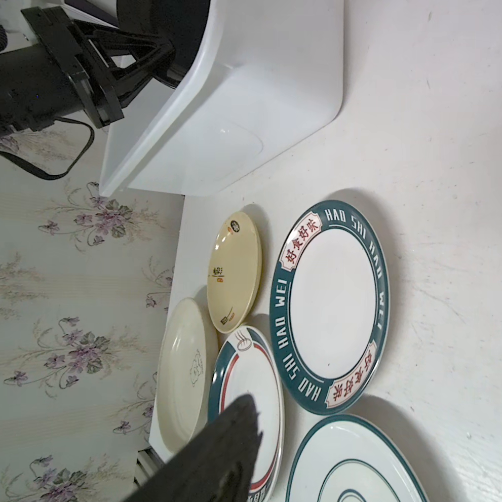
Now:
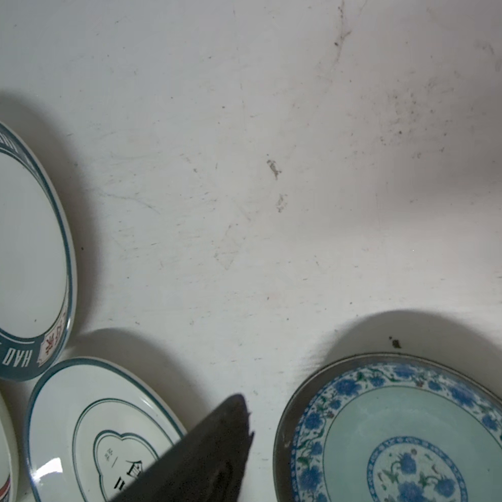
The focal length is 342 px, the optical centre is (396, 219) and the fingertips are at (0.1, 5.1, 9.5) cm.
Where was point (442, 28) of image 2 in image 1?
out of view
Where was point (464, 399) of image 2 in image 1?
out of view
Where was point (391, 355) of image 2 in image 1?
out of view
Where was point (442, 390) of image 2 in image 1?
out of view
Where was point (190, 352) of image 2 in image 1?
[458, 465]
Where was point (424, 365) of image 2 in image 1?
out of view
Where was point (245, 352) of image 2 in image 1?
out of view
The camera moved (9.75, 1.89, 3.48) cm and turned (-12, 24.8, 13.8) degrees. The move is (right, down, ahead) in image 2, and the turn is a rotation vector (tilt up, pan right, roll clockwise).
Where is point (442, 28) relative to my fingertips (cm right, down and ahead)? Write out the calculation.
In image 1: out of view, so can't triangulate
Estimated depth ~ 14.9 cm
Right of the camera ~ 2.0 cm
Down from the camera ~ -7.8 cm
From the fingertips = (right, down, depth) - fingertips = (2.0, -7.8, 14.9) - (0.1, 5.1, 9.5) = (1.9, -12.9, 5.4) cm
Between the fingers? no
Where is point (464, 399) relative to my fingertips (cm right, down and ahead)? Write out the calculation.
In image 1: out of view, so can't triangulate
Estimated depth ~ 15.7 cm
Right of the camera ~ 3.1 cm
Down from the camera ~ 7.7 cm
From the fingertips = (right, down, depth) - fingertips = (3.1, 7.7, 15.7) - (0.1, 5.1, 9.5) = (3.0, 2.6, 6.2) cm
Between the fingers? no
